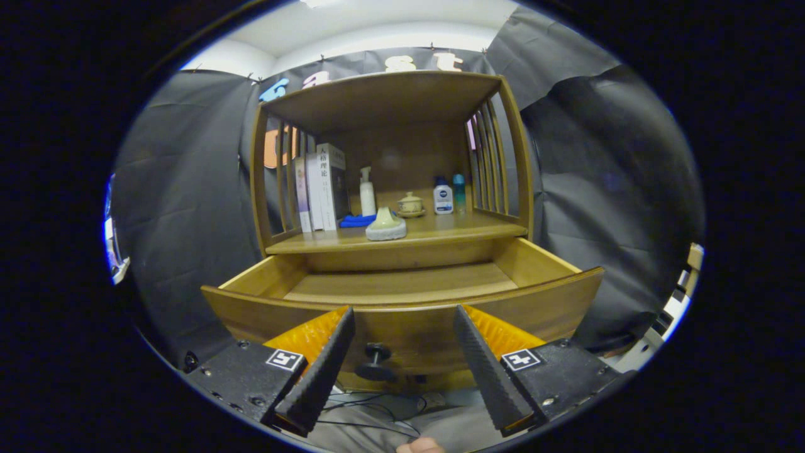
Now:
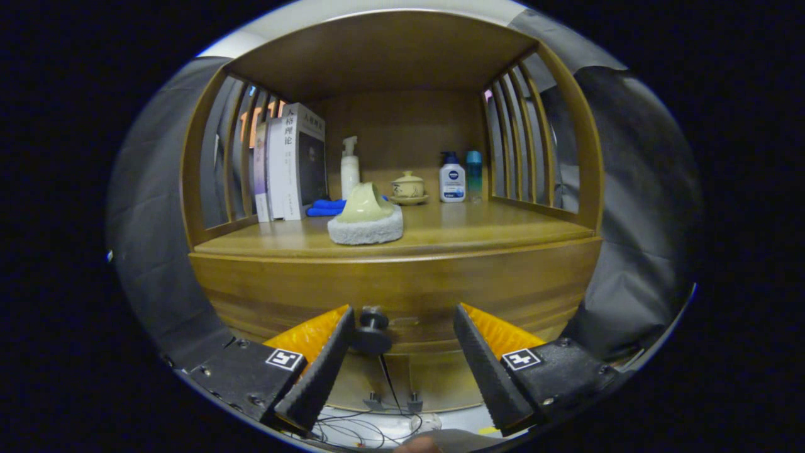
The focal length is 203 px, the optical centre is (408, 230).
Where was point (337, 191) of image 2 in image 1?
[357, 209]
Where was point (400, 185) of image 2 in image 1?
[404, 204]
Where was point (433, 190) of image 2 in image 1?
[428, 206]
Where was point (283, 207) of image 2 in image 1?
[323, 222]
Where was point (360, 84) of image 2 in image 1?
[369, 123]
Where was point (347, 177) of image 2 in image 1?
[365, 198]
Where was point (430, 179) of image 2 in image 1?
[426, 198]
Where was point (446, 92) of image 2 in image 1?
[436, 125]
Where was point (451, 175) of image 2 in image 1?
[442, 194]
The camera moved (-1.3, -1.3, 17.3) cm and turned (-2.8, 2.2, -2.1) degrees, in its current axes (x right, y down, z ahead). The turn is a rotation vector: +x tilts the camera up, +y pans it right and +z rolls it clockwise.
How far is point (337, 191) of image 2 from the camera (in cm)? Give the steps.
In image 1: (357, 209)
Lens distortion: too large to triangulate
Estimated depth: about 48.7 cm
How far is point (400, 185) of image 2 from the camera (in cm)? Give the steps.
In image 1: (404, 204)
Lens distortion: small
With the camera's turn undone = (404, 204) rotated by (2.8, -2.2, 2.1) degrees = (397, 194)
Parallax in y = 194 - 185 = 9 px, too small to triangulate
Estimated depth: about 41.6 cm
